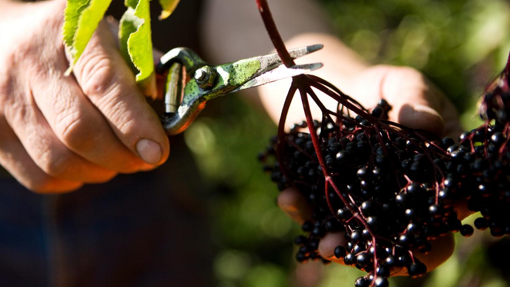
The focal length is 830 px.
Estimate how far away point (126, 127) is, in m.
0.570
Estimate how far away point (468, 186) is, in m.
0.468
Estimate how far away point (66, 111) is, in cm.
58.5
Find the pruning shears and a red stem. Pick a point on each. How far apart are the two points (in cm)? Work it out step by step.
Pruning shears: pixel (216, 81), depth ~ 55.1 cm
Red stem: pixel (266, 8), depth ~ 47.1 cm
Difference across the image ~ 4.7 cm
Depth difference = 55.1 - 47.1 = 8.0 cm
Distance = sqrt(difference across the image**2 + depth difference**2) = sqrt(4.7**2 + 8.0**2) = 9.3 cm
